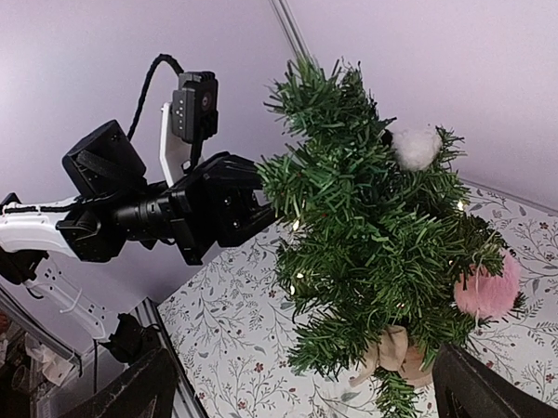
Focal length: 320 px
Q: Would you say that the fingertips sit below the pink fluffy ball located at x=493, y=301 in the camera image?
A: yes
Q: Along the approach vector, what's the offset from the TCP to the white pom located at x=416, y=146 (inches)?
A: 5.9in
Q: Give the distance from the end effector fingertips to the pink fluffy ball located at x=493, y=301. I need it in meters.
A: 0.178m
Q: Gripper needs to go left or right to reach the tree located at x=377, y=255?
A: right
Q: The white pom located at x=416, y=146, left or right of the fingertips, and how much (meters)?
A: 0.083m right
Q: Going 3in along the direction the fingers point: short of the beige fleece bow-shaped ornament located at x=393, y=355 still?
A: yes
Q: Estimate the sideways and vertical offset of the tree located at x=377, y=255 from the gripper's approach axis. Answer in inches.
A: 2.0in right; 1.1in down
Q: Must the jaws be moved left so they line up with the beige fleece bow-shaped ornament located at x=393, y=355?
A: no
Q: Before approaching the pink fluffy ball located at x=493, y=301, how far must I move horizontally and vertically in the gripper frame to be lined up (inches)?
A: 5.6in right; 2.4in down
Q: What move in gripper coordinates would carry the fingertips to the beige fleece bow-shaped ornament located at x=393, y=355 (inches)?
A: 3.6in right; 6.4in down; 5.0in forward
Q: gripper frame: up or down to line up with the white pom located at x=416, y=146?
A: up
